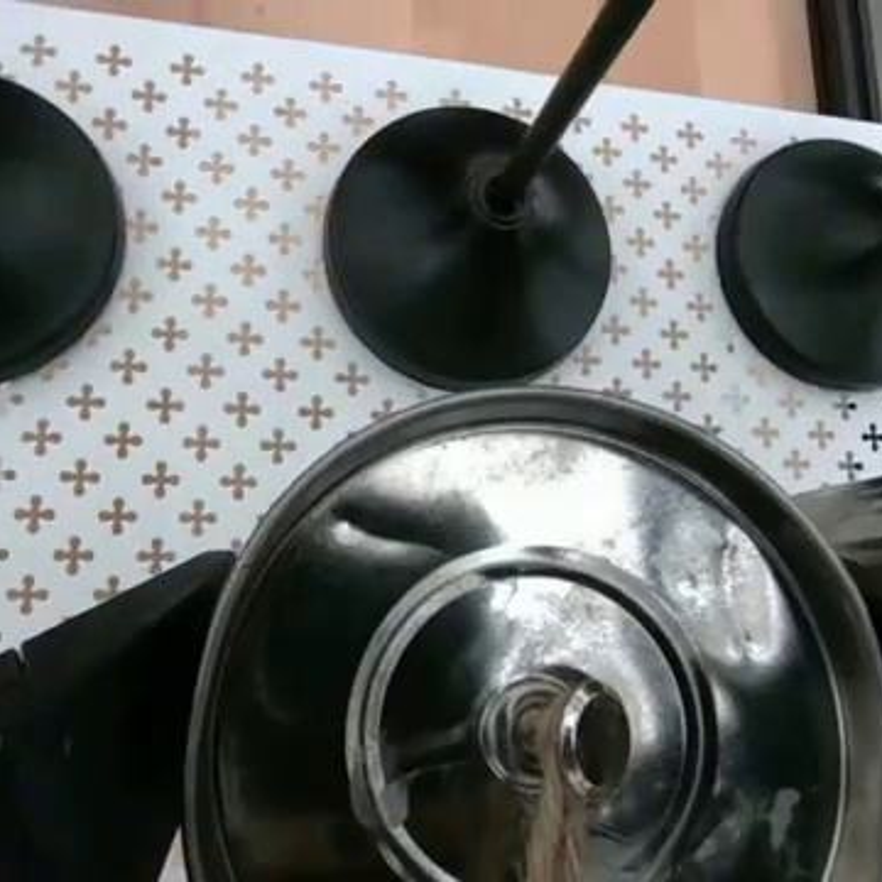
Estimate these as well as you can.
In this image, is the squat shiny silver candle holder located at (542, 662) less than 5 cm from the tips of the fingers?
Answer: yes
